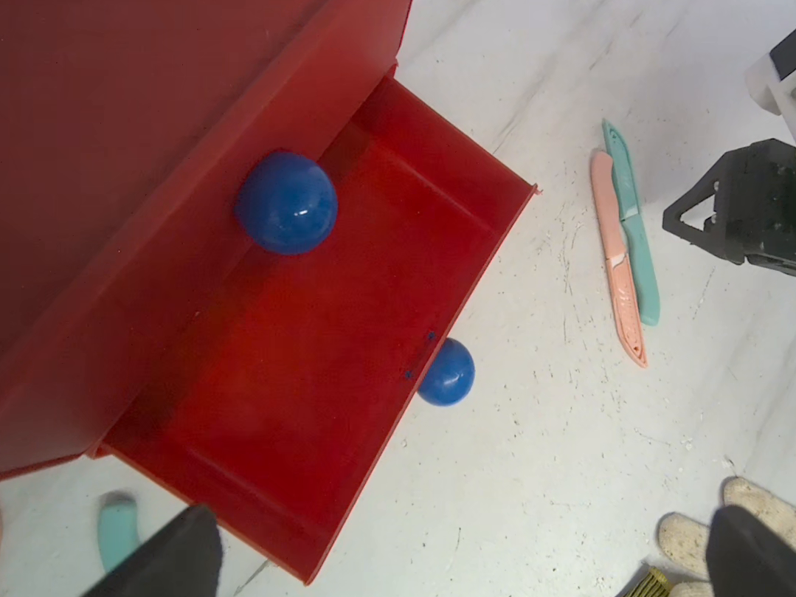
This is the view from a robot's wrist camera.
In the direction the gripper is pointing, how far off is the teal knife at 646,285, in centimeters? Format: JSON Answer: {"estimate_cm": 29.3}
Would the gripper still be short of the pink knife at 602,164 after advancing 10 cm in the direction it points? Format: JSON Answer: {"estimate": true}
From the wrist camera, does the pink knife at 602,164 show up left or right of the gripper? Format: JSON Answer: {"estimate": "right"}
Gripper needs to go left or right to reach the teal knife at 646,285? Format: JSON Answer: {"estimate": "right"}
